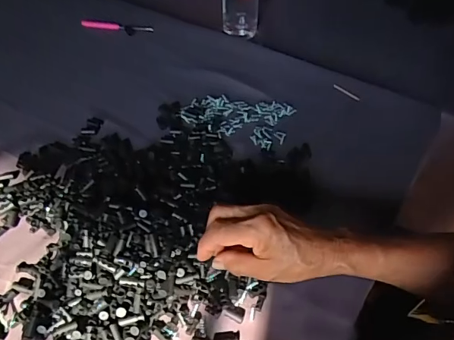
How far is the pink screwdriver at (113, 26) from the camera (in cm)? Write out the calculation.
Edge pixels: (80, 23), (153, 31)
Actual size across the line of sight: about 12.0 cm
Size in pixels = sqrt((153 - 80)^2 + (31 - 23)^2) = 73 px
Focal length: about 420 px
Depth = focal length * actual size / size in pixels = 420 * 12.0 / 73 = 69.0 cm
